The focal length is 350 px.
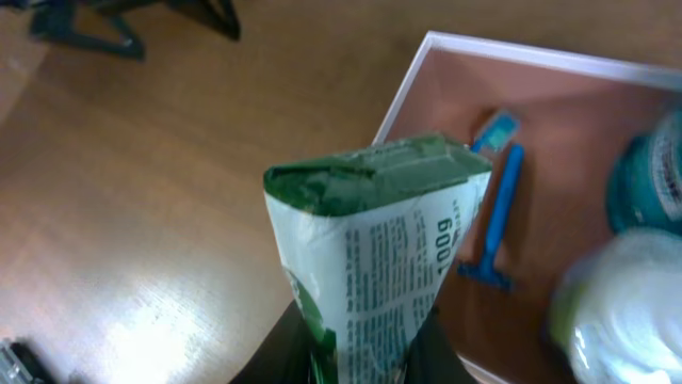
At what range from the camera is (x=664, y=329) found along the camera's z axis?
12.7cm

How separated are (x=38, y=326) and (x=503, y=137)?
1.917ft

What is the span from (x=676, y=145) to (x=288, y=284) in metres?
0.295

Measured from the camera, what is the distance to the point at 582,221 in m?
0.259

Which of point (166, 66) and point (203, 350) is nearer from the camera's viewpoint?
point (203, 350)

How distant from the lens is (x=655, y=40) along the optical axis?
27.9cm

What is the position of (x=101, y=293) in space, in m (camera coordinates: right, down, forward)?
(-0.286, 0.125, 0.415)

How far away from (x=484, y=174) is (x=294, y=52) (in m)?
0.395

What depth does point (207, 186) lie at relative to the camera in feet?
1.326

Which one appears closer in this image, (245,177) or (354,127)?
(354,127)

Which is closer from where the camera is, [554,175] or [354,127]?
[554,175]

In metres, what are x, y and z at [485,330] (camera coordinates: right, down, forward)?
(0.112, 0.106, 0.261)

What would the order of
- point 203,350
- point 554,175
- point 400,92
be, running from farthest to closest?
point 203,350 → point 554,175 → point 400,92

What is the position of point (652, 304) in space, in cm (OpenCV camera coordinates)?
(11.9, 4.3, 12.9)

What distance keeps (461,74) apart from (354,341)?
26.0 cm

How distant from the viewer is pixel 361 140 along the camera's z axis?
348mm

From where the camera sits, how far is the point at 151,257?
40.3 cm

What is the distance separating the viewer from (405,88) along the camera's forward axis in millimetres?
251

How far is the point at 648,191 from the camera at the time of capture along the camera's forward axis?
7.91 inches

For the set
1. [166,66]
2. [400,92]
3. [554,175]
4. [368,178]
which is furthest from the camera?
[166,66]

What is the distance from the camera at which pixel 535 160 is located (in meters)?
0.283

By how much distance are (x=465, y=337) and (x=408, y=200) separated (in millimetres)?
246

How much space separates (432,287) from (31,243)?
24.65 inches
